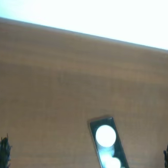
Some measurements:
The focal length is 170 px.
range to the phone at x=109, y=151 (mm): 441
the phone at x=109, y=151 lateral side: right
